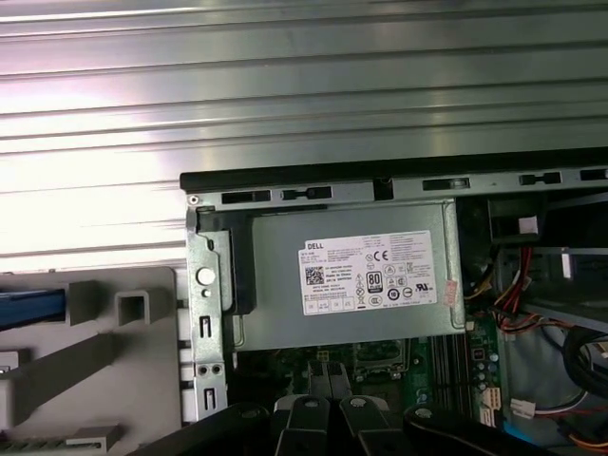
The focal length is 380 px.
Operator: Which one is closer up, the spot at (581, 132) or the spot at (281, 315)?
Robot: The spot at (281, 315)
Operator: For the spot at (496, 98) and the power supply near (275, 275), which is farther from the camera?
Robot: The spot at (496, 98)
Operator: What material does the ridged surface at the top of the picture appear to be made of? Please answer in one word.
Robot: Metal
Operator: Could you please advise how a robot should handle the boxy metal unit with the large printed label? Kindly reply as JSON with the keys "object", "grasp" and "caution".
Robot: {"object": "power supply", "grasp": "Hold it firmly by its metal casing and lift it out slowly once it has been released.", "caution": "Make sure the power is disconnected, unplug any attached cables first, and never open the casing."}
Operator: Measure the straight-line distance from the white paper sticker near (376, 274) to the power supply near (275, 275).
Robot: Roughly 5.8 cm
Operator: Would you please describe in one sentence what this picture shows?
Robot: A black gripper reaches in over an open Dell computer case with a labelled power supply, a green circuit board and coloured wires, set on a ribbed metallic surface beside a grey fixture.
